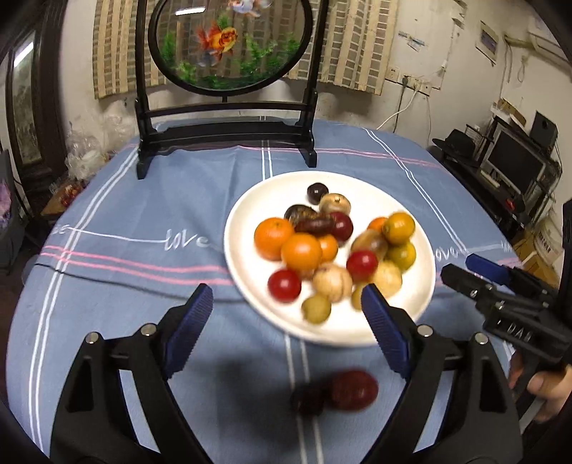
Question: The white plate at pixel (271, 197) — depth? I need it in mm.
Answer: Close to 296 mm.

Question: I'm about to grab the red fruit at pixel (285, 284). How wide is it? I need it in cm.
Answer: Approximately 3.0 cm.

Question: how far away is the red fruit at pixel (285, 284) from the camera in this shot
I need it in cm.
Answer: 19.2 cm.

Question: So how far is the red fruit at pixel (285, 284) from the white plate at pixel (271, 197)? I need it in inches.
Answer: It's about 5.5 in.

